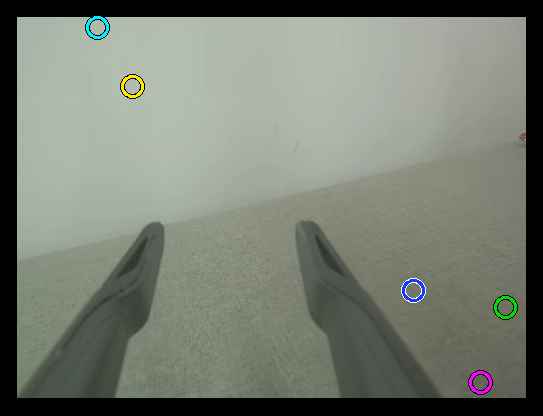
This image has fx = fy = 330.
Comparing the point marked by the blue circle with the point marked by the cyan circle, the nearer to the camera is the point marked by the blue circle.
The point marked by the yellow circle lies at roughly 40.0 cm from the camera.
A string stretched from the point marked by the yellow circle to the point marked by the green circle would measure 42.3 cm.
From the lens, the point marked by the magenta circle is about 15.9 cm away.
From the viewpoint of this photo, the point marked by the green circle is 19.8 cm away.
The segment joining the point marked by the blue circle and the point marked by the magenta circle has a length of 6.3 cm.
